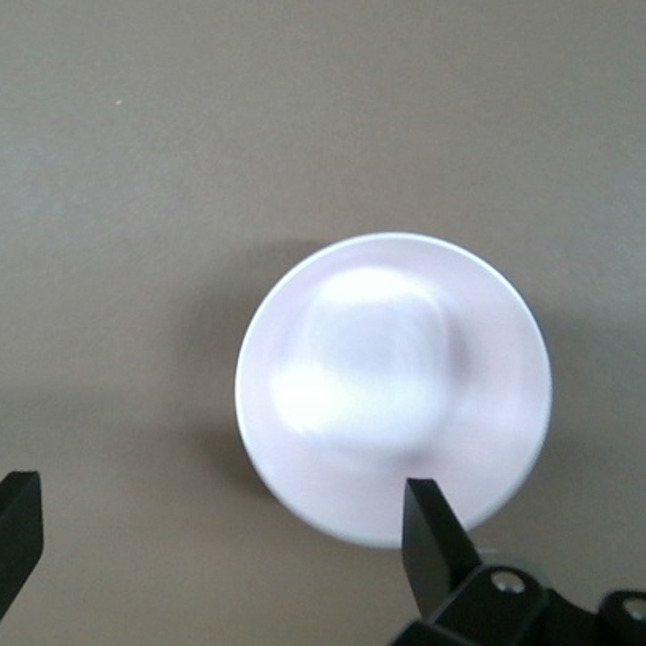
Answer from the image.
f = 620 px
**In this image, is the white bowl at <392, 365> narrower than 8.9 cm?
Options: Yes | No**
No

**What's the distance from my viewpoint to the white bowl at <392, 365>?
Options: 27 cm | 16 cm**
27 cm

